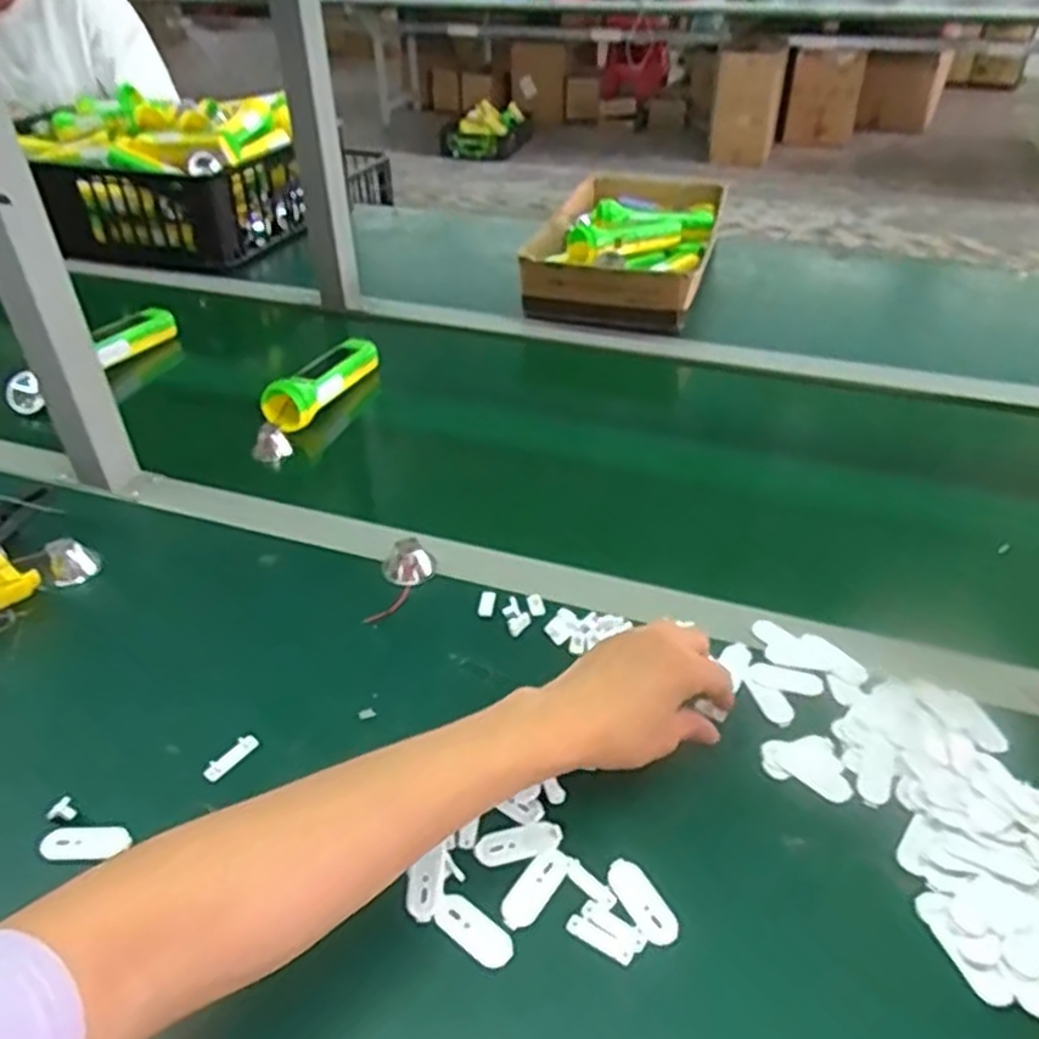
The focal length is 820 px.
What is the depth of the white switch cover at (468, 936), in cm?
44.0
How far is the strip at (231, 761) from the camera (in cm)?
53.0
